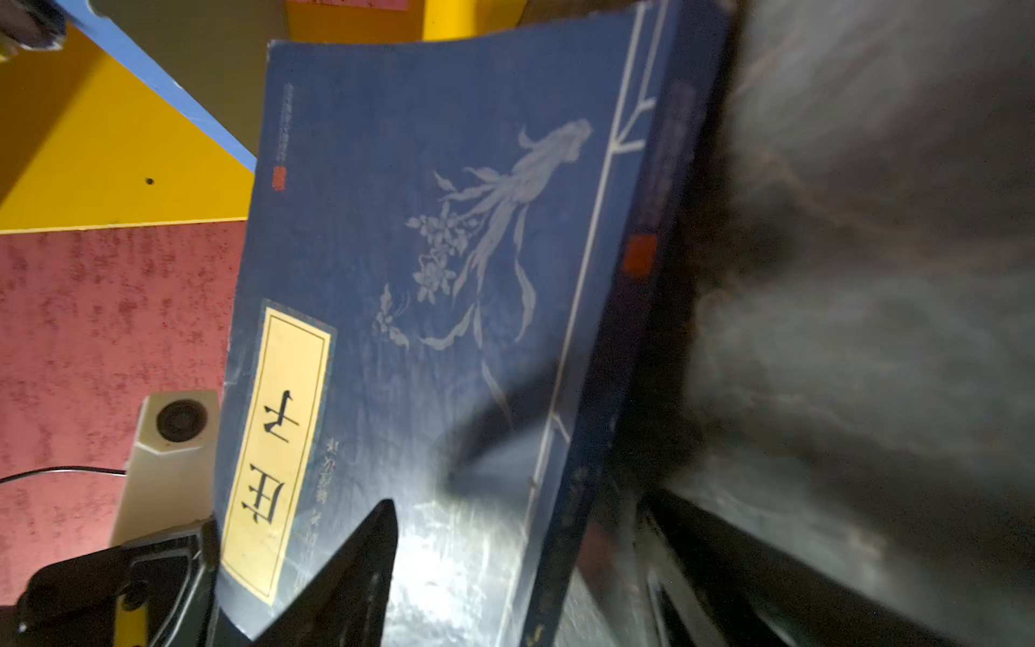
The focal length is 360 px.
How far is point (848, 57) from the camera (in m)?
0.044
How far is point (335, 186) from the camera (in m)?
0.110
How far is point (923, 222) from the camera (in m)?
0.040
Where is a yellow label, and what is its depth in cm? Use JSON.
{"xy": [275, 448], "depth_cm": 12.2}
